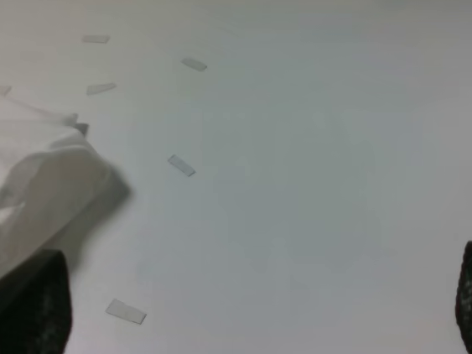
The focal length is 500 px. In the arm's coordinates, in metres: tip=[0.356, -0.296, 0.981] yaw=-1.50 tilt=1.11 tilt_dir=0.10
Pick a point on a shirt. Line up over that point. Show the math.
Shirt: pixel (28, 187)
Where the gripper would land: below the picture
Gap right in the picture ~ -0.165 m
Gap up in the picture ~ 0.163 m
Picture right, in the arm's axes = (cos(yaw), sin(yaw)) = (cos(-1.50), sin(-1.50)) = (0.071, -0.997)
Picture up, in the arm's axes = (-sin(yaw), cos(yaw)) = (0.997, 0.071)
Move = gap right * picture right + gap up * picture up = -0.165 * (0.071, -0.997) + 0.163 * (0.997, 0.071) = (0.151, 0.176) m
Goal = tip + move = (0.356, -0.296) + (0.151, 0.176) = (0.507, -0.120) m
Distance to move = sqrt(0.151**2 + 0.176**2) = 0.232 m
Lined up to begin with (within 0.02 m)? 0.232 >= 0.02, so no
